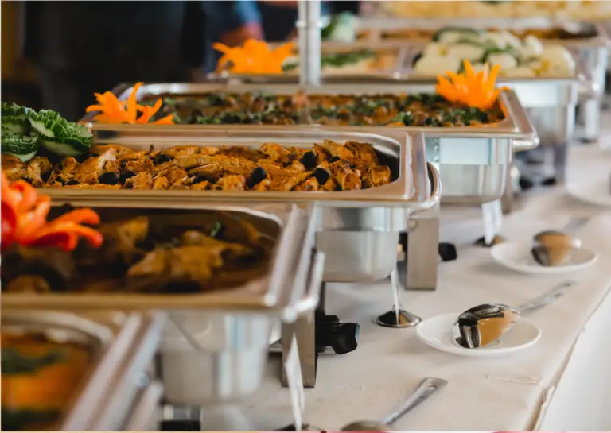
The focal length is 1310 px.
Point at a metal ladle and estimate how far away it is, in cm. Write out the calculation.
Pixel: (498, 318)
Endpoints: (455, 337), (576, 283)
Size in pixels = sqrt((576 - 455)^2 + (337 - 283)^2) = 133 px
True size: about 16.0 cm
Depth = focal length * true size / size in pixels = 1310 * 16.0 / 133 = 157.6 cm
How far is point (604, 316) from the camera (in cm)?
174.3
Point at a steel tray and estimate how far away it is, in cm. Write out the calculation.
Pixel: (443, 145)
Endpoints: (90, 117), (535, 145)
Size in pixels = sqrt((535 - 90)^2 + (145 - 117)^2) = 446 px
True size: about 61.9 cm
Depth = focal length * true size / size in pixels = 1310 * 61.9 / 446 = 181.8 cm
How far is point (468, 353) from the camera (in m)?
1.558
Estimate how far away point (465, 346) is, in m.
1.579
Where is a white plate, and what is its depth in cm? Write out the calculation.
Pixel: (500, 347)
Endpoints: (416, 334), (537, 341)
Size in pixels = sqrt((537 - 416)^2 + (341 - 334)^2) = 121 px
True size: about 14.9 cm
Depth = focal length * true size / size in pixels = 1310 * 14.9 / 121 = 161.3 cm
